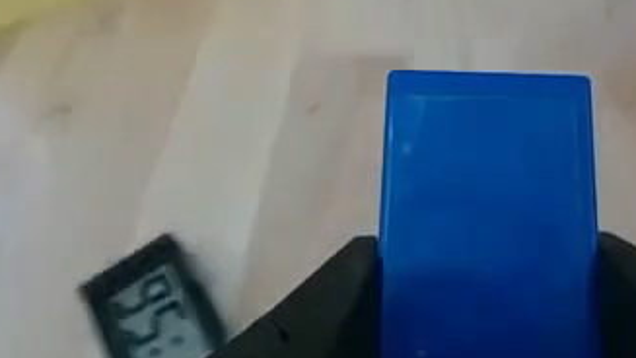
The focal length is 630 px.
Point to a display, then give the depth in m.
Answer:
(156, 320), 0.215 m

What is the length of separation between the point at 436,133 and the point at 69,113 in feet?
0.72

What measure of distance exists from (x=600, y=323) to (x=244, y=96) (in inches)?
7.72

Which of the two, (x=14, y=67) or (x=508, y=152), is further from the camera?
(x=14, y=67)

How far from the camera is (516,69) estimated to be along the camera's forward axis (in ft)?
0.77

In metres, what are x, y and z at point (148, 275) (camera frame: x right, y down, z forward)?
(-0.055, 0.032, 0.222)

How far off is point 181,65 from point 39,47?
7.5 cm

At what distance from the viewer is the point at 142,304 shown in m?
0.22

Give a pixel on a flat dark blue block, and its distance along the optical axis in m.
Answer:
(491, 257), 0.096 m

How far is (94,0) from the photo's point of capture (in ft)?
1.03

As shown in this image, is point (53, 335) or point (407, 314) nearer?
point (407, 314)

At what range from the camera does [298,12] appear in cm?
27.8

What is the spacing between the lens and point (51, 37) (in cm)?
31.0

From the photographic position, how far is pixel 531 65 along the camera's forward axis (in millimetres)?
234

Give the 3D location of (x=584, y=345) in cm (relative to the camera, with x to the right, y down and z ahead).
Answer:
(4.0, 2.5, 9.0)

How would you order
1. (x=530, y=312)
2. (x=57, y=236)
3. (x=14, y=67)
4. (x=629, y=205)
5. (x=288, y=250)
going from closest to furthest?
(x=530, y=312)
(x=629, y=205)
(x=288, y=250)
(x=57, y=236)
(x=14, y=67)

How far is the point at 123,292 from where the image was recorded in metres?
0.22

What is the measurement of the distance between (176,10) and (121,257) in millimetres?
119

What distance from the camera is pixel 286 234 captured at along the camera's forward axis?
23.0 cm
